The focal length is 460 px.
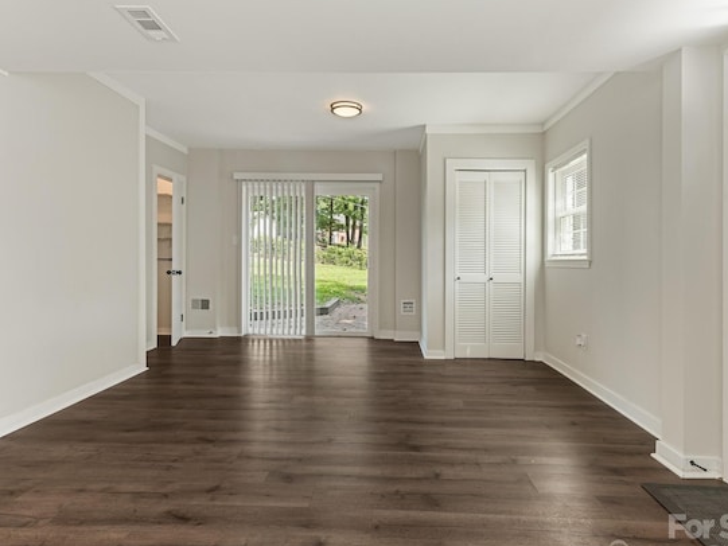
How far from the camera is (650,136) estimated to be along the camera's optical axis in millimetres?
2908

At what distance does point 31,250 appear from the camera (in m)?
3.15

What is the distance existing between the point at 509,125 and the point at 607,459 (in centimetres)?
370

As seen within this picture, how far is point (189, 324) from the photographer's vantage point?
6592 millimetres

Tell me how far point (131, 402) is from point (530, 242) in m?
4.20

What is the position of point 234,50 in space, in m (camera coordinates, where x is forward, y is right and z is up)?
(2.44, -0.68, 1.19)

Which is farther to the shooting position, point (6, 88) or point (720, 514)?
point (6, 88)

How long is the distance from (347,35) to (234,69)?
0.81m

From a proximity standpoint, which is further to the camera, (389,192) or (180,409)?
(389,192)

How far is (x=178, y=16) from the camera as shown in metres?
2.10

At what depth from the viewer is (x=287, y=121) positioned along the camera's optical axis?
202 inches

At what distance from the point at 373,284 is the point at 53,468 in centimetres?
453

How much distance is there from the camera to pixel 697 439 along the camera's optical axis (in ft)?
7.65

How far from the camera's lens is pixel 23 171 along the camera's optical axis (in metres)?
3.11

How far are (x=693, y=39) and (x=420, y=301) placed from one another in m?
4.45

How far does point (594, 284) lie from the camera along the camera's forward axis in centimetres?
378

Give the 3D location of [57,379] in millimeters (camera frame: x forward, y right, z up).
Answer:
(3420, -2250, -785)

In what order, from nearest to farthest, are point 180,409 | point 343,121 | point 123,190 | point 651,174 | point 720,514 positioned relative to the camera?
point 720,514 < point 651,174 < point 180,409 < point 123,190 < point 343,121

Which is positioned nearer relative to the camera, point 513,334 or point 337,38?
point 337,38

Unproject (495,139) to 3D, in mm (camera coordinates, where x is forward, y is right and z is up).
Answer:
(5109, 1499, 1518)

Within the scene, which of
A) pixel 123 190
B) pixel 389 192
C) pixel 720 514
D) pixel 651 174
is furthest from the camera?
pixel 389 192

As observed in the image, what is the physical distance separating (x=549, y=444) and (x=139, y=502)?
88.5 inches

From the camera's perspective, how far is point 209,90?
4185 millimetres
